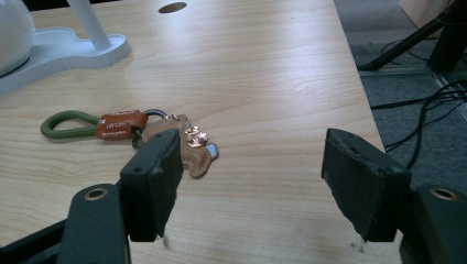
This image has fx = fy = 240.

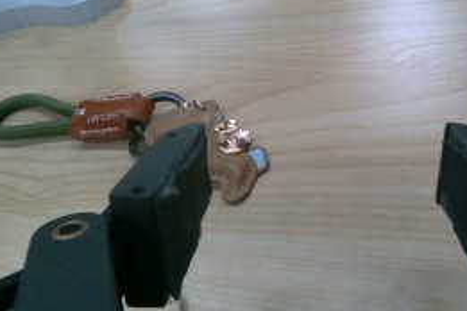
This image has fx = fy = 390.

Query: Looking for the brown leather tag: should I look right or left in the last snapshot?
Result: Left
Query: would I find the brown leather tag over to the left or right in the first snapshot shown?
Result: Left
